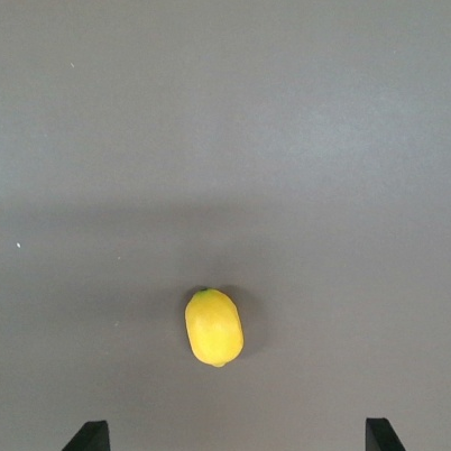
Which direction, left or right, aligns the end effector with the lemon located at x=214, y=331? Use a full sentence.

Relative to the end effector, the lemon located at x=214, y=331 falls on the left.

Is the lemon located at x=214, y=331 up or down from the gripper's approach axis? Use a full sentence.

In gripper coordinates, the vertical direction toward the lemon located at x=214, y=331 is down.

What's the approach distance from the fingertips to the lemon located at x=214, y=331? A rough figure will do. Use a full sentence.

Ignoring sideways offset, the lemon located at x=214, y=331 is ahead of the fingertips along the approach axis by 30 centimetres.

